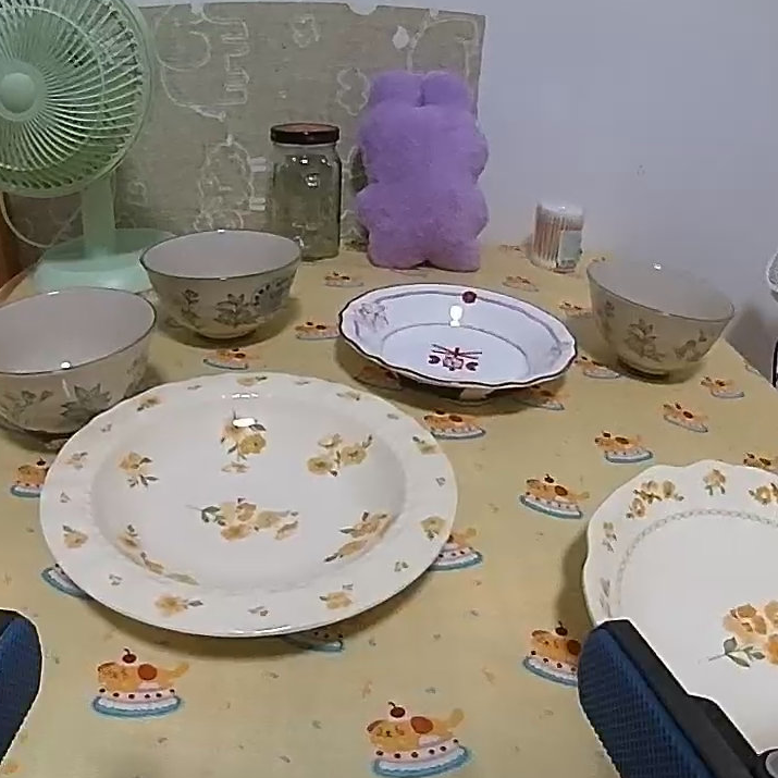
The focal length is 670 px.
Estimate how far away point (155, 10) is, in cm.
62.1
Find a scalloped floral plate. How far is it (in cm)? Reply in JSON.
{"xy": [752, 615], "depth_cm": 27.2}
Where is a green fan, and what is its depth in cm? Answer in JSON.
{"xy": [39, 93], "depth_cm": 46.5}
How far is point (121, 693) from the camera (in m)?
0.254
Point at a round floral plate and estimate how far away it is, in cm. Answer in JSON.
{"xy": [248, 503], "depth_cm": 35.2}
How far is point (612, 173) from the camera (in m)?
0.727
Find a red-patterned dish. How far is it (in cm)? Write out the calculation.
Pixel: (458, 345)
Edge pixels: (337, 321), (571, 361)
Apparent span = √((571 − 337)² + (361 − 321)²) = 237 px
Physical span ≈ 17.2 cm
Distance from the camera = focal length × physical span ÷ apparent span = 670 × 17.2 ÷ 237 = 48.6 cm
